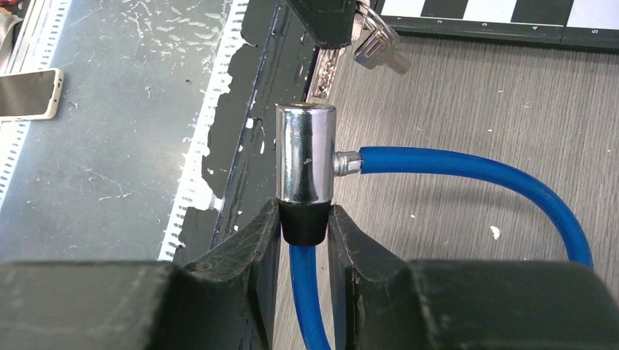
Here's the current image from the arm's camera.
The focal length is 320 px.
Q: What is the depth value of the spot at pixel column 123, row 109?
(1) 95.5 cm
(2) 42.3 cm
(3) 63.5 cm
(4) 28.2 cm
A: (2) 42.3 cm
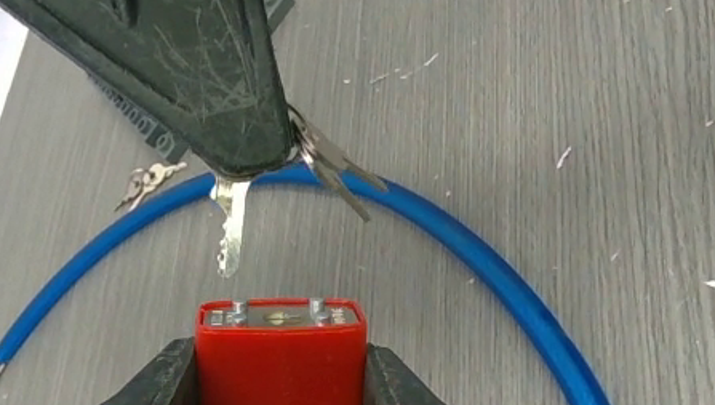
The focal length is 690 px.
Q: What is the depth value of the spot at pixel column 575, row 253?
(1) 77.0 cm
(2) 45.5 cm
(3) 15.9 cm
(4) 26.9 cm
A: (4) 26.9 cm
